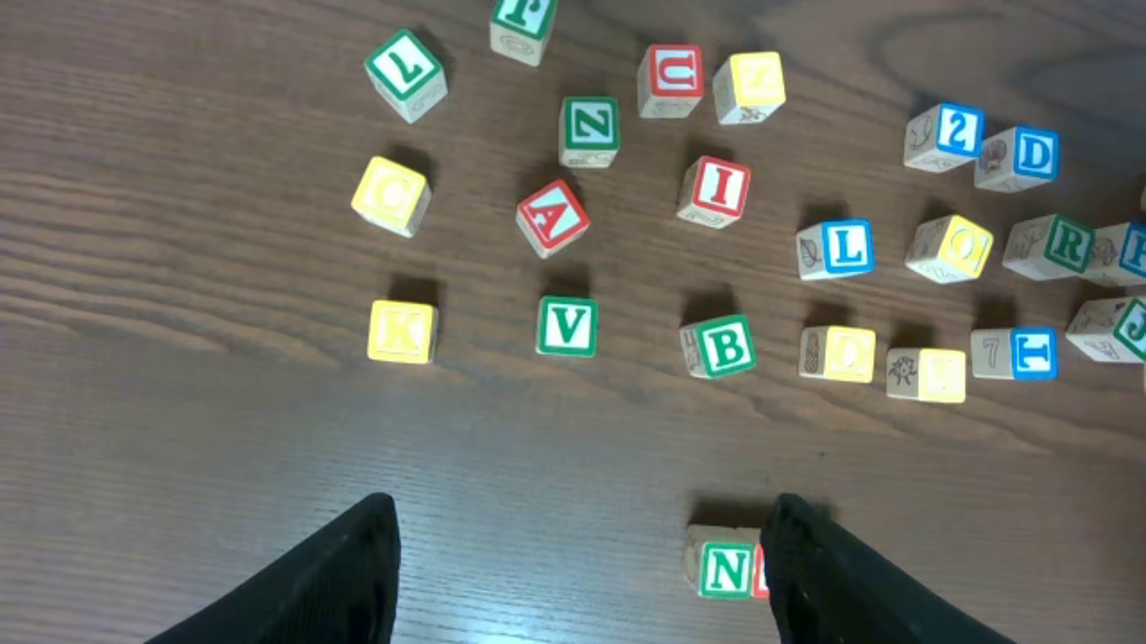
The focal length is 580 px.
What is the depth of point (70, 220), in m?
0.31
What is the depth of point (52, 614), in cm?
29.7
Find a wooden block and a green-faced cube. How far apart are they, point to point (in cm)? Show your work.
Wooden block: pixel (713, 190), depth ≈ 32.3 cm
Green-faced cube: pixel (591, 115), depth ≈ 31.6 cm
Gap in the image plane ≈ 7.8 cm
Depth gap = 32.3 - 31.6 = 0.7 cm
Total distance = √(gap in the image plane² + depth gap²) = √(7.8² + 0.7²) = 7.8 cm
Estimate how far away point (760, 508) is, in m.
0.35
